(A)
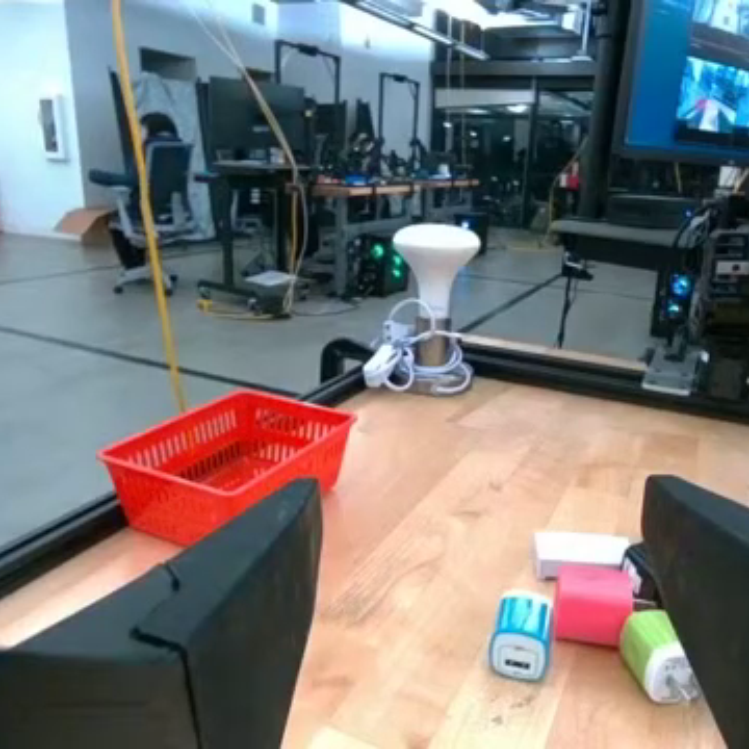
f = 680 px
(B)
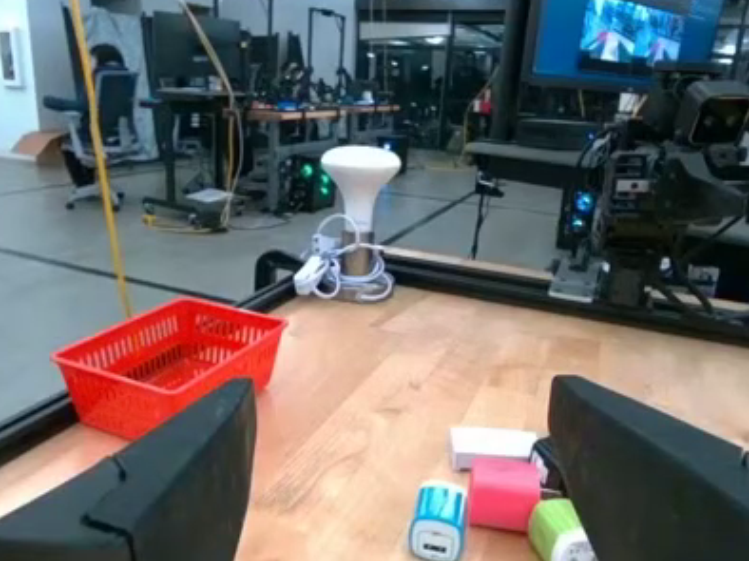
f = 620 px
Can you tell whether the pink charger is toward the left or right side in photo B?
right
